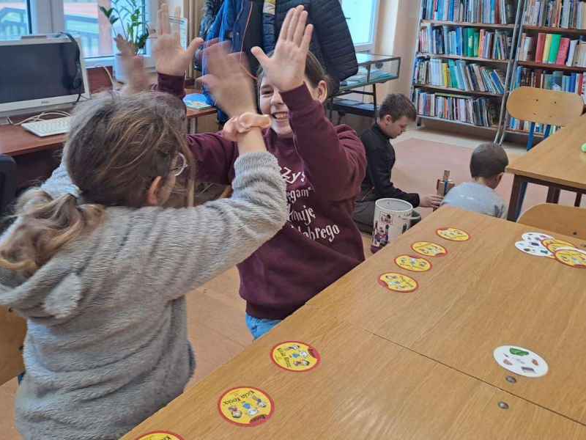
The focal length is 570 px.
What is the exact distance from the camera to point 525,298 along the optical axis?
3.92 feet

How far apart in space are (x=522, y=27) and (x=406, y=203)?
3.33 m

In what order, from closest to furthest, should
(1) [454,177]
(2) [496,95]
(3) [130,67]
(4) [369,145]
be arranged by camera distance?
(3) [130,67], (4) [369,145], (1) [454,177], (2) [496,95]

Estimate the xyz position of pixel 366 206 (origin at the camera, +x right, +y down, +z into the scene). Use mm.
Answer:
(434, -80, 3348)

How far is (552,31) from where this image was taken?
5.42 meters

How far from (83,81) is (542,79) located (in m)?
4.33

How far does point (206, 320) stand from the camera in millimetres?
2386

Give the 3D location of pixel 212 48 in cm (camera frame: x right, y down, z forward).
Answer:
(-16, -34, 112)

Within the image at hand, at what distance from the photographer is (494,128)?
5732 millimetres

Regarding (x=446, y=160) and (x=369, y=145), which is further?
(x=446, y=160)

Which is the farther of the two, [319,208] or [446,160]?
[446,160]

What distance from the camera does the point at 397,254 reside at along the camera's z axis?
1371 millimetres

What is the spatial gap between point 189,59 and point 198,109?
188cm

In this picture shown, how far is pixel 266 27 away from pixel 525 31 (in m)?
3.34

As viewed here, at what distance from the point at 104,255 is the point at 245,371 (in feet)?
0.97

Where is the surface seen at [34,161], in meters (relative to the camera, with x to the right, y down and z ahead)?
(-1.27, -0.29, 2.79)

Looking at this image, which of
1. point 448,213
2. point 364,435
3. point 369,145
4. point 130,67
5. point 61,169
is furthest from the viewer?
point 369,145

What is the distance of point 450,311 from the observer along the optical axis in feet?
3.71

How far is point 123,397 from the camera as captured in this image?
89cm

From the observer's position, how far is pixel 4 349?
108cm

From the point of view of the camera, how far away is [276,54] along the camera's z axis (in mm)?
1083

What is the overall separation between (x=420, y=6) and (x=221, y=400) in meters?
5.77

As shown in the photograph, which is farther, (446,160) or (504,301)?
(446,160)
